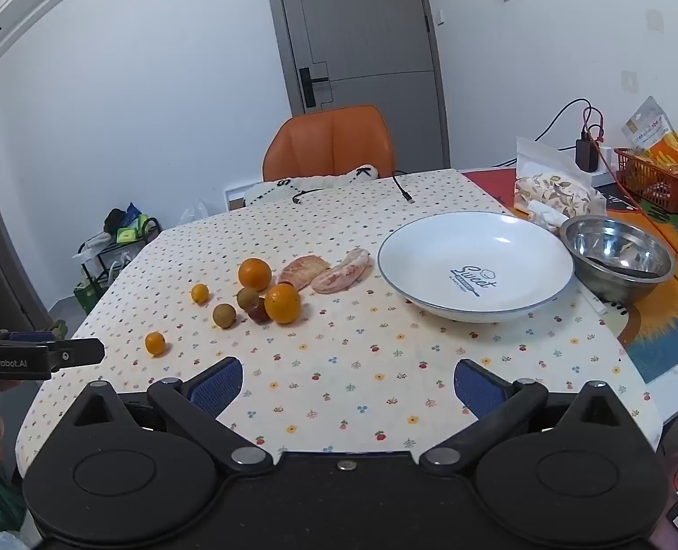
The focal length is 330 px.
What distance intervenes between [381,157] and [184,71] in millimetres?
1399

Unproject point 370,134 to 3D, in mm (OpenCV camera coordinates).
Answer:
(100, -454, 997)

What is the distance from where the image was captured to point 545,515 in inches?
1.31

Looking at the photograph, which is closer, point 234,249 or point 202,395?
point 202,395

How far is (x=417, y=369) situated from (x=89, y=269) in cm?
241.6

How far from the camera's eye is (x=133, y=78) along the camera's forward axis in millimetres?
1439

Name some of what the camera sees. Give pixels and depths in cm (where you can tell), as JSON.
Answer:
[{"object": "red basket", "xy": [652, 175]}, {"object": "steel bowl", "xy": [617, 255], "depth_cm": 28.8}, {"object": "snack bag", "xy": [550, 193], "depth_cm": 40.0}]

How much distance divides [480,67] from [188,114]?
5.148 feet

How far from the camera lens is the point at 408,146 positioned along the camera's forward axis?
1.84 metres

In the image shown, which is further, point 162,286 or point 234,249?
point 234,249

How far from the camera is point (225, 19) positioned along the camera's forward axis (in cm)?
135.9

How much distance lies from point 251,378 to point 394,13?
1.98 m

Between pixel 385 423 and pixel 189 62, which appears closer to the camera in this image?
pixel 385 423

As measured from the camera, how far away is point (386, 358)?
27.1cm

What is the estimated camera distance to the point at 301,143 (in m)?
1.10

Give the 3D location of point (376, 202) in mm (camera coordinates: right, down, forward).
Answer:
(68, -132, 590)

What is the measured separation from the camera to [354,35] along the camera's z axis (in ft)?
4.86

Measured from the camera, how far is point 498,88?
1.11 meters
